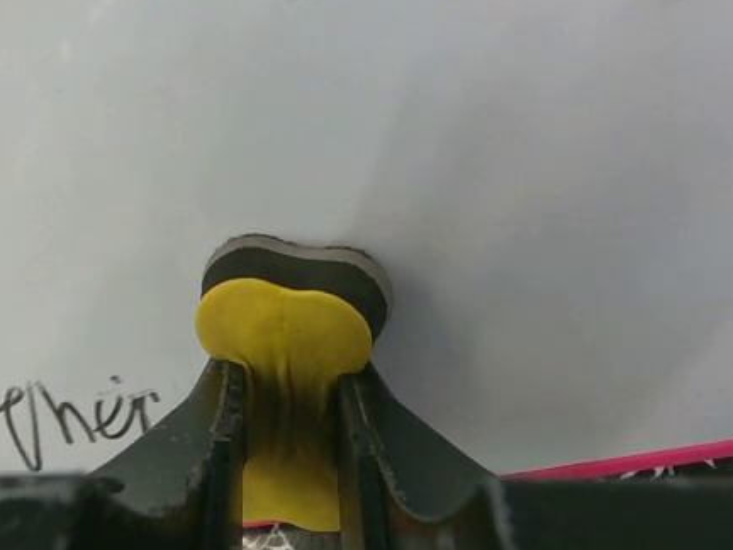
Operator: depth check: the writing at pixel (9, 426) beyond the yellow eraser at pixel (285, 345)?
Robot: Yes
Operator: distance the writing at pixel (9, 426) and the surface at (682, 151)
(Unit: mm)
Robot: Estimated: 174 millimeters.
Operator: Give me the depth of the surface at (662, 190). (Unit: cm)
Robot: It's about 14.1 centimeters away.
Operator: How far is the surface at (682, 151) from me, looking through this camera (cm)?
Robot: The surface at (682, 151) sits about 13.7 centimeters away.
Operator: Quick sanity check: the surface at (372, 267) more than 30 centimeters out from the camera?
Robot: No
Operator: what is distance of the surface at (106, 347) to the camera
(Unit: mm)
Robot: That's 158 millimeters.
